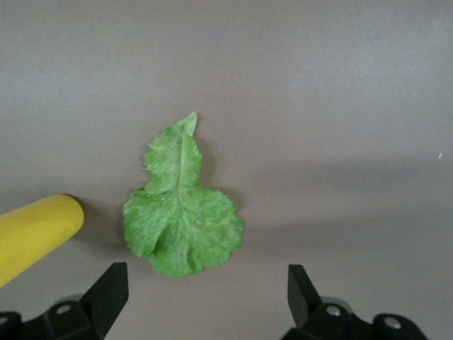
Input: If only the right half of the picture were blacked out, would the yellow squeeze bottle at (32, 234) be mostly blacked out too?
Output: no
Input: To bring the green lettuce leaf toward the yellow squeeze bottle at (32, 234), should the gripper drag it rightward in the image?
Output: no
